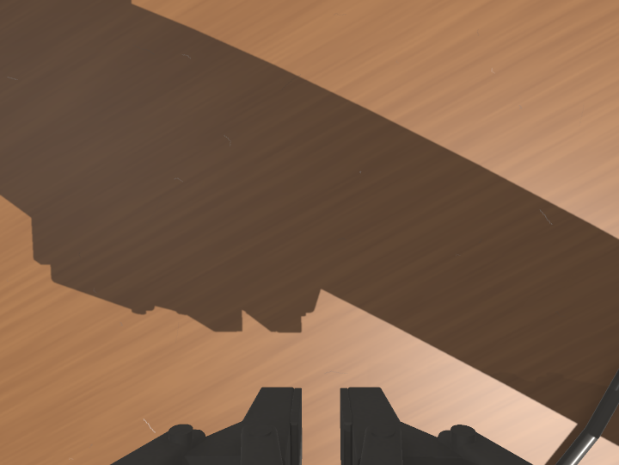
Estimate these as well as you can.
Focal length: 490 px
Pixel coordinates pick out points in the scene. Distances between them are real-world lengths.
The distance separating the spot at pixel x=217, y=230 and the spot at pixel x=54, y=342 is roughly 0.071 meters.
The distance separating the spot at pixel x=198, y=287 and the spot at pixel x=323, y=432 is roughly 0.067 meters.
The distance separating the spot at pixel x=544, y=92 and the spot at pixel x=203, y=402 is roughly 0.157 meters.
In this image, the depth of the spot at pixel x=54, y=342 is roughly 0.174 meters.
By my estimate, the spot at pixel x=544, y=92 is 0.161 meters from the camera.
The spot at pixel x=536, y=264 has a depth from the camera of 0.165 meters.
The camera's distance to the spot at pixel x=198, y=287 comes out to 0.170 meters.
